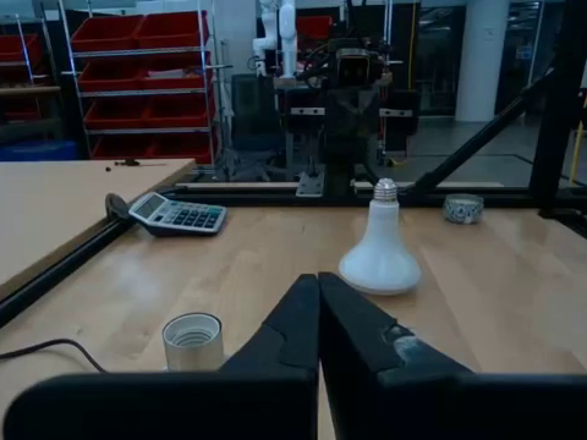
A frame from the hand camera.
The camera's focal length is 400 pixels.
| camera depth of pixel (479,27) | 4.9 m |
| pixel (232,95) range from camera | 3.5 m |
| farther from camera (pixel (103,275) vs pixel (114,21)) | pixel (114,21) |
| pixel (258,97) depth estimate | 3.5 m |
| pixel (151,21) camera range | 3.2 m |
| pixel (154,40) depth | 3.2 m |
